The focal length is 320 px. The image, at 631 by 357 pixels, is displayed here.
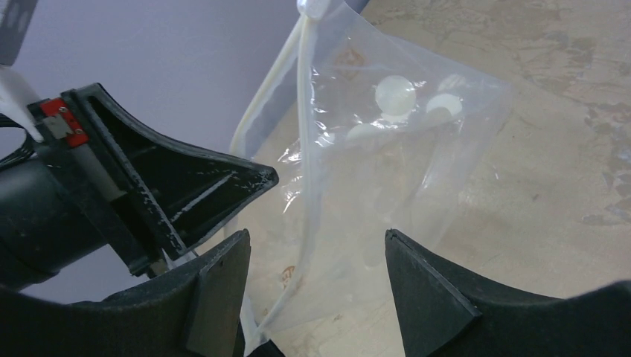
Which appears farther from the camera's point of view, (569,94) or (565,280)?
(569,94)

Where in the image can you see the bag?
[387,149]

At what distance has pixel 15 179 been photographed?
0.472 ft

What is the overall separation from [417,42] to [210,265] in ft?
2.031

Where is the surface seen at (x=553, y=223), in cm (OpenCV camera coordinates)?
(28.1, 4.9, 38.7)

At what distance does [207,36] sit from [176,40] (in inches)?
2.11

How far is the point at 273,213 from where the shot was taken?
0.588 metres

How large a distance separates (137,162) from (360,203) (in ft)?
1.248

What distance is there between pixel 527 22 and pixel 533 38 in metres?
0.035

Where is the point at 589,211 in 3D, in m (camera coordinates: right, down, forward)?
(0.316, 0.034, 0.376)

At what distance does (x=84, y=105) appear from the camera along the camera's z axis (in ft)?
0.462

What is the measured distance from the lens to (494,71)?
508 millimetres

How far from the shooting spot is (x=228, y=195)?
206 mm

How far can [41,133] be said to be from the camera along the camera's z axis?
0.427ft

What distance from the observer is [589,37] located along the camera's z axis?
0.462m

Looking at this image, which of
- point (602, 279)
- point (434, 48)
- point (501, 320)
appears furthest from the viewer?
point (434, 48)

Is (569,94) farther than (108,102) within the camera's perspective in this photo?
Yes

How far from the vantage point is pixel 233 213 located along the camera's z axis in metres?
0.209
